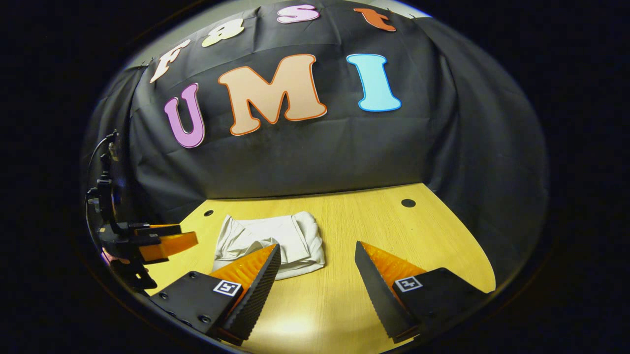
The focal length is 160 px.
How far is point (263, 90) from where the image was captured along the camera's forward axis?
0.438 metres

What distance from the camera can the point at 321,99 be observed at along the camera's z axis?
461 mm

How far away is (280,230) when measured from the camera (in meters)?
0.372

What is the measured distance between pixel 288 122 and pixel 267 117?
0.259 ft

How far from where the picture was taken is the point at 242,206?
2.054ft

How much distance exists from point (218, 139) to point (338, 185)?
52.2cm

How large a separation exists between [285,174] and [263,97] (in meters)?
0.339

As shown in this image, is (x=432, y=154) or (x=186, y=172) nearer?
(x=432, y=154)

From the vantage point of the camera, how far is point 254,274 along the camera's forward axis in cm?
9.4

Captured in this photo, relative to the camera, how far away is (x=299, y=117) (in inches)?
19.37

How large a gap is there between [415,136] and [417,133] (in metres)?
0.017

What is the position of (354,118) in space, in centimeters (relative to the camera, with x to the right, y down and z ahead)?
(13.2, -24.3, 48.4)

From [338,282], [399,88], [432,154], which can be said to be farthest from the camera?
[432,154]

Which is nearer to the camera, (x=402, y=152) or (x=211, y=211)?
(x=402, y=152)

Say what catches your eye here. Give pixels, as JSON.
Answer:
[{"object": "small mount", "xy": [105, 182]}]

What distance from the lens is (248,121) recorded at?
493 millimetres

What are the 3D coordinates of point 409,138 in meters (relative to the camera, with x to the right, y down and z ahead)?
(0.351, -0.179, 0.491)

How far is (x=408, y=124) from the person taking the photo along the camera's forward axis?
467 mm
